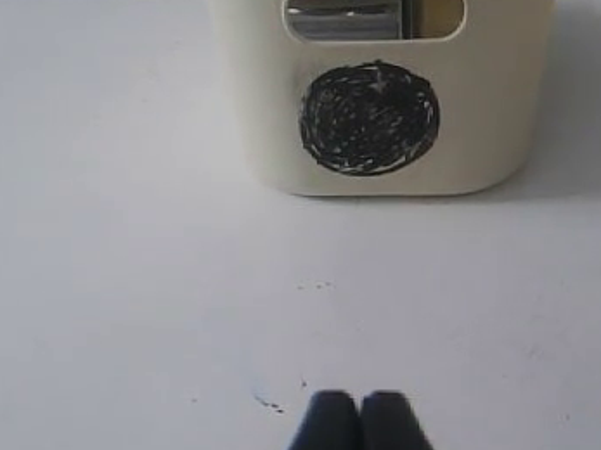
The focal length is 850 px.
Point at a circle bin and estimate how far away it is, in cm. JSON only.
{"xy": [381, 49], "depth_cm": 38.1}
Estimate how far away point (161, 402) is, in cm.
33.2
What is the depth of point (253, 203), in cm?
44.5
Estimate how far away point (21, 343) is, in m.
0.363
